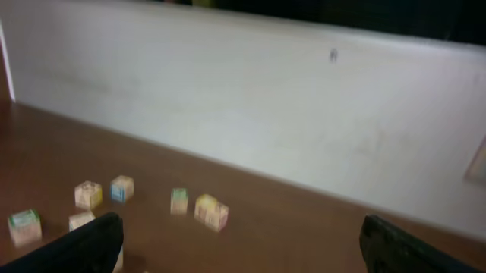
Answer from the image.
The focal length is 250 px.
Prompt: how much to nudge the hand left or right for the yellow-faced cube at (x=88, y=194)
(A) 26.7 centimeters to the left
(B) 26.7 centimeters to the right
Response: (A) 26.7 centimeters to the left

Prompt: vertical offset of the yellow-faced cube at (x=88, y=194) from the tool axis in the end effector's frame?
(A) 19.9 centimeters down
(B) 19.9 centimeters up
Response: (A) 19.9 centimeters down

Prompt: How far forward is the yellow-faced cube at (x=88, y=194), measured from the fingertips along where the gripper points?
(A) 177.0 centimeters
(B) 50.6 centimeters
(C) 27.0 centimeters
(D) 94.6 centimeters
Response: (C) 27.0 centimeters

